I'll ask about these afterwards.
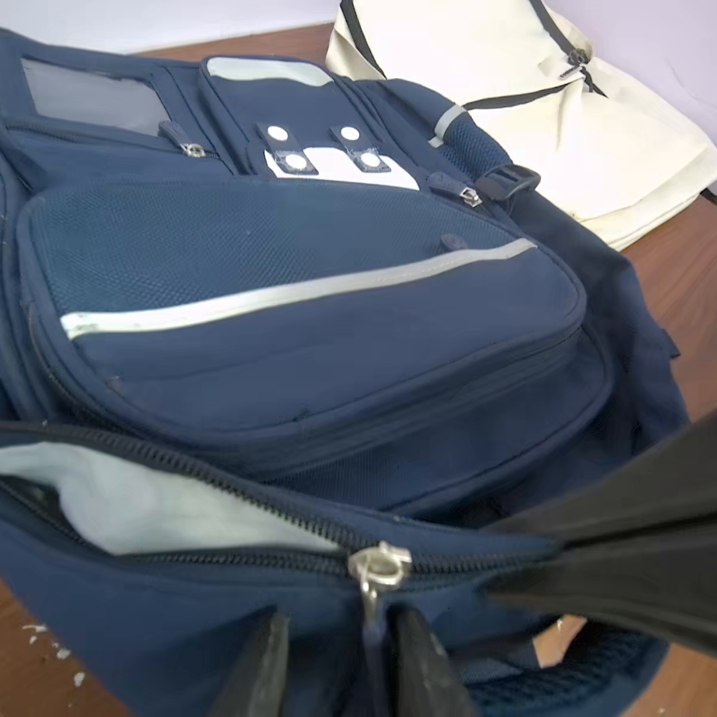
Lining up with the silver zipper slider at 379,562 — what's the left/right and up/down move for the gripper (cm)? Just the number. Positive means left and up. [-1.0, +1.7]
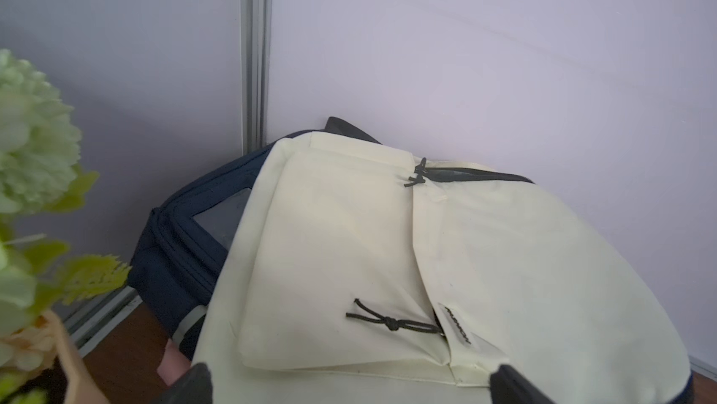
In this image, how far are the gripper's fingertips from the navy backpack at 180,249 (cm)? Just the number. 23.5
